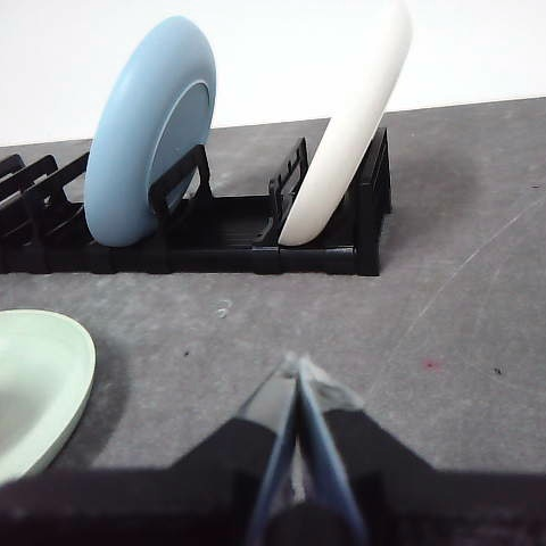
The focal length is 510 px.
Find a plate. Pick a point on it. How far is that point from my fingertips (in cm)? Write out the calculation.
Where the fingertips would meet: pixel (298, 370), depth ~ 13.4 cm
Plate: pixel (159, 107), depth ~ 37.0 cm
Forward = object depth - fingertip depth = 37.0 - 13.4 = 23.6 cm
Right of the fingertips ~ -10.0 cm
Down from the fingertips ~ -14.4 cm
Straight-line distance = sqrt(forward**2 + right**2 + down**2) = sqrt(23.6**2 + (-10.0)**2 + (-14.4)**2) = 29.4 cm
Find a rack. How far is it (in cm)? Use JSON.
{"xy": [31, 230], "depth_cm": 52.5}
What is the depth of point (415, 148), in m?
0.623
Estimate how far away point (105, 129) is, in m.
0.355
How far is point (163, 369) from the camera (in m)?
0.341
